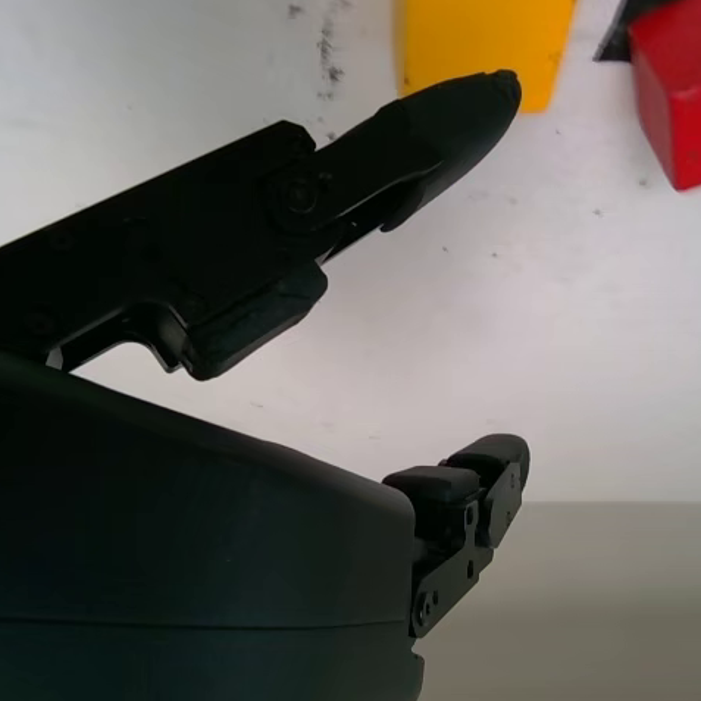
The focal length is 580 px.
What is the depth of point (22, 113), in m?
0.24
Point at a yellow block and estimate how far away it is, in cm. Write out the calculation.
Pixel: (484, 41)
Endpoints: (396, 54), (563, 54)
Apparent size = 563 - 396 = 167 px
Physical size: about 5.0 cm
Depth = focal length * physical size / apparent size = 580 * 5.0 / 167 = 17.4 cm
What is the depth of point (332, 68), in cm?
22.6
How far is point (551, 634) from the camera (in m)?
0.81
